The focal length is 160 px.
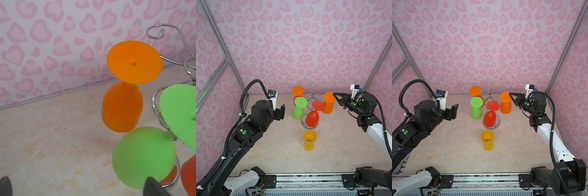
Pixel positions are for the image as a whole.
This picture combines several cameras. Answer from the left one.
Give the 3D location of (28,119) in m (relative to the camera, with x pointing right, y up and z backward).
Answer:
(-0.261, -0.077, -0.575)

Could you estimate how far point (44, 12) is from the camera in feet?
1.53

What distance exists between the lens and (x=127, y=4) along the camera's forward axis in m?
0.55

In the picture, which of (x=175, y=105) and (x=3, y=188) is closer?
(x=3, y=188)

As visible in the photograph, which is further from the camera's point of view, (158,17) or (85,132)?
(158,17)

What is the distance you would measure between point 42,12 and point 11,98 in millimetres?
348

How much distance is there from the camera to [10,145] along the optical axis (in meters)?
0.51

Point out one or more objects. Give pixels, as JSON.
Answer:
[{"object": "green glass", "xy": [144, 157]}]

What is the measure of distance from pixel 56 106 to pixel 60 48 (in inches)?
8.10

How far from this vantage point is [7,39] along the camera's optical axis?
478mm

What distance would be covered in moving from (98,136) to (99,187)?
0.464 feet

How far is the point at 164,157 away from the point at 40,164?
14.63 inches

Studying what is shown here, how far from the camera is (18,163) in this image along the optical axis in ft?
1.56

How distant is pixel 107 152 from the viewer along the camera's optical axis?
0.51 m

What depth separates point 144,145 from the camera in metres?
0.24

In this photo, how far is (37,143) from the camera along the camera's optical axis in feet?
1.70

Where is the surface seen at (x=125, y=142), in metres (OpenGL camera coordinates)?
(0.041, -0.067, -0.272)

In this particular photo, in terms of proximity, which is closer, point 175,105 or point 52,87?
point 175,105
